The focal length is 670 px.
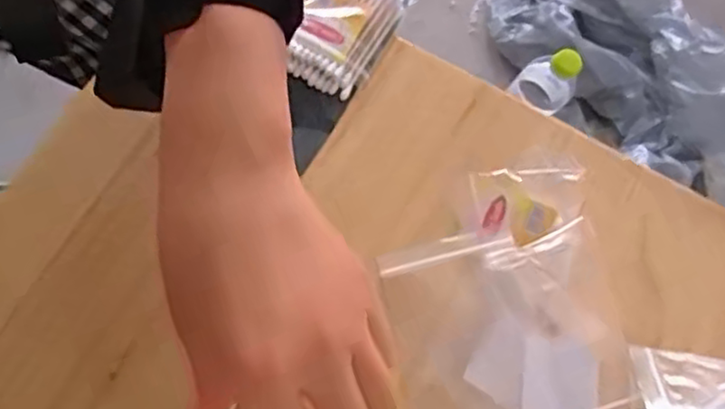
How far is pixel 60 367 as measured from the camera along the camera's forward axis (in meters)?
0.307

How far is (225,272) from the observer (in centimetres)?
24.0

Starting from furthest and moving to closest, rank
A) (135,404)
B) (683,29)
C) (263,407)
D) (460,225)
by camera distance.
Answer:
1. (683,29)
2. (460,225)
3. (135,404)
4. (263,407)

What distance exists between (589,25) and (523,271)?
2.592ft

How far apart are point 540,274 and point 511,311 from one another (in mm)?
26

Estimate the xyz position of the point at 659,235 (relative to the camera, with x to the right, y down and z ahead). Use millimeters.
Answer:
(158, 17, 368)

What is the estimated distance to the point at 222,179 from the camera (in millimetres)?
246

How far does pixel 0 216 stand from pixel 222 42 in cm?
17.5

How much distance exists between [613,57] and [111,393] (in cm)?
85.3

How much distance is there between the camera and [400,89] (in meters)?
0.379

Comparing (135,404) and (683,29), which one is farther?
(683,29)

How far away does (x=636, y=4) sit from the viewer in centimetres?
97.5

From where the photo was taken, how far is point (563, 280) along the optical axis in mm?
343

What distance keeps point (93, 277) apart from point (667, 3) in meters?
0.892

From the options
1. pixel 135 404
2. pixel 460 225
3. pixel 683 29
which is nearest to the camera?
pixel 135 404

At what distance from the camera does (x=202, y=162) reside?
0.811ft

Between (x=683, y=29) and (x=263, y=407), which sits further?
(x=683, y=29)

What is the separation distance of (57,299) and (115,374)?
4.7cm

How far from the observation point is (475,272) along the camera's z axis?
0.339 m

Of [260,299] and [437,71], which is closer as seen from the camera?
[260,299]

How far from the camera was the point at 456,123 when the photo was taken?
1.233ft

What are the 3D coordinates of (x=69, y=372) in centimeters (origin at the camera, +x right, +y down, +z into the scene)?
(-13.9, 7.9, 30.6)

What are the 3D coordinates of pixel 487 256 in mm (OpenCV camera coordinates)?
(62, 26, 340)
